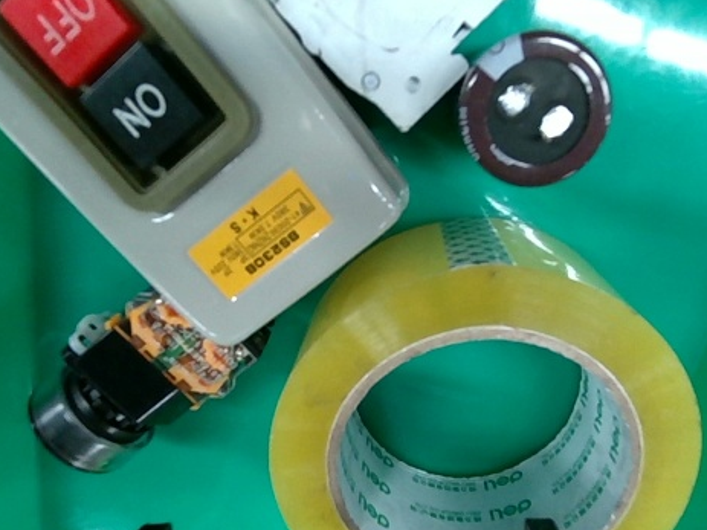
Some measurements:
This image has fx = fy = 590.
The point at (400, 26) has a depth from the camera of 12.9 cm.
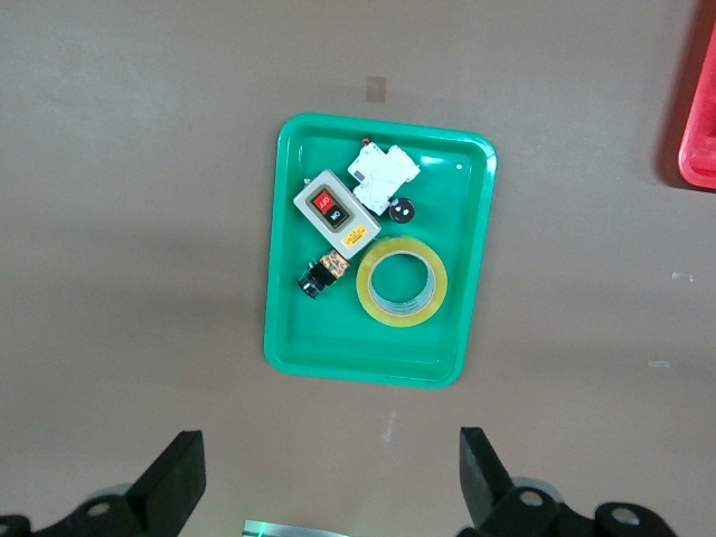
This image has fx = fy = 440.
The point at (138, 311) has a depth from the camera of 58.6 cm.
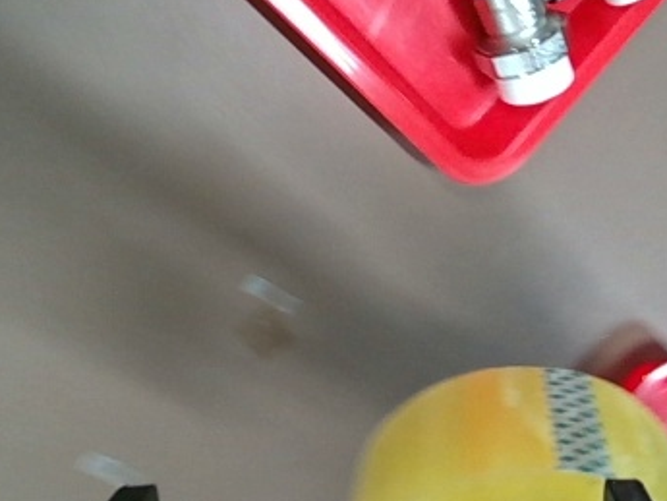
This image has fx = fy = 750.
The point at (132, 76) has a depth from the camera of 35.4 cm.
